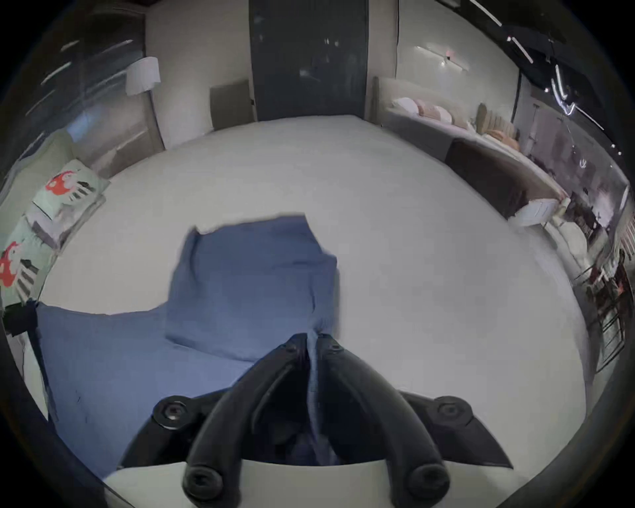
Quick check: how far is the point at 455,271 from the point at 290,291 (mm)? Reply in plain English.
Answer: ~194 mm
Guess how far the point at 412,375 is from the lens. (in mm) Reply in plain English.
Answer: 122 mm or so.
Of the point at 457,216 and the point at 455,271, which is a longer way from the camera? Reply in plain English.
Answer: The point at 457,216.
